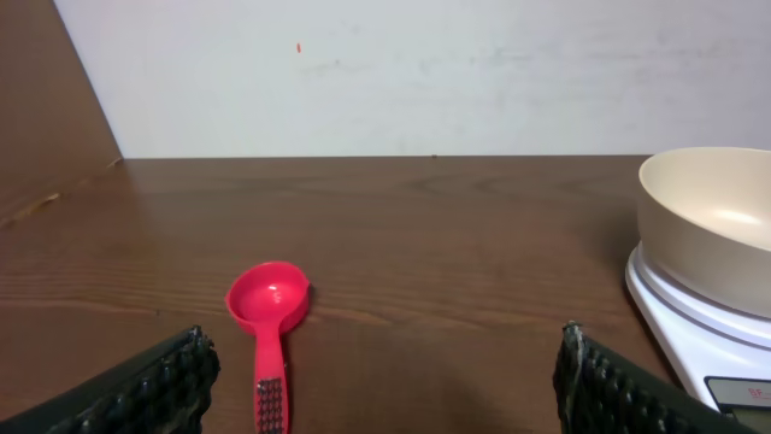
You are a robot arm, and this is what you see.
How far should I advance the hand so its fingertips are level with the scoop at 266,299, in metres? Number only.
0.204
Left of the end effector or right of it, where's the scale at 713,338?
right
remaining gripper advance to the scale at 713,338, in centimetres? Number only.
13.1
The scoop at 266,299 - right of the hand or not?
no
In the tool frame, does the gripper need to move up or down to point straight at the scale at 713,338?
down
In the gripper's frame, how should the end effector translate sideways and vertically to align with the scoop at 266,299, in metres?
0.106 to the left / 0.142 down
